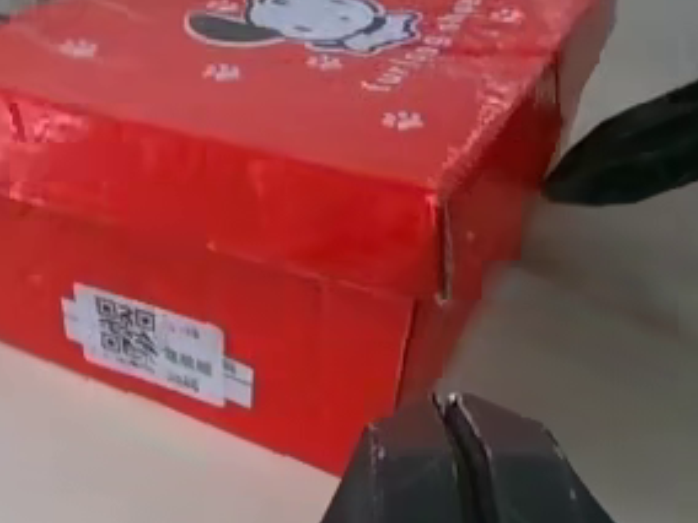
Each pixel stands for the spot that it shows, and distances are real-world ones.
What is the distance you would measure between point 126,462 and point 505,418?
0.677 ft

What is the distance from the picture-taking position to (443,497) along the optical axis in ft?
0.231

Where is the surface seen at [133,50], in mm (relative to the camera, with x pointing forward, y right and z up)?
(287, -61, 60)

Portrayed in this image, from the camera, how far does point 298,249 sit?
9.54 inches

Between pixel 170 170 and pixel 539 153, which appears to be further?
pixel 539 153

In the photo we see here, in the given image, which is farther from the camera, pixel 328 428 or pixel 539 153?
pixel 539 153

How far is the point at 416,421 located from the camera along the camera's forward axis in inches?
3.28

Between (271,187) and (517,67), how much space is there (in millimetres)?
98

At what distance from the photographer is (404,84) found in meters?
0.280

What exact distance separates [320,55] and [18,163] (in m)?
0.092

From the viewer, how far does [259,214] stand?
0.797 feet

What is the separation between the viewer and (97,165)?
0.255 metres

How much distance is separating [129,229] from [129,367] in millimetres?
48

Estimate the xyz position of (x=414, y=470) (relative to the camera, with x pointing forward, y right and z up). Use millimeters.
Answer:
(73, 5, -16)

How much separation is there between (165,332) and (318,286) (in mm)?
53

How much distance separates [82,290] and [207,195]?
58 mm

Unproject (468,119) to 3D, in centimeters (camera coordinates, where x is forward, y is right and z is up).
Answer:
(26.0, 3.1, 3.7)

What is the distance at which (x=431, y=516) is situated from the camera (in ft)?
0.225

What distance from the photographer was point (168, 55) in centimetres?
28.5

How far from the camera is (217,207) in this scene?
247mm
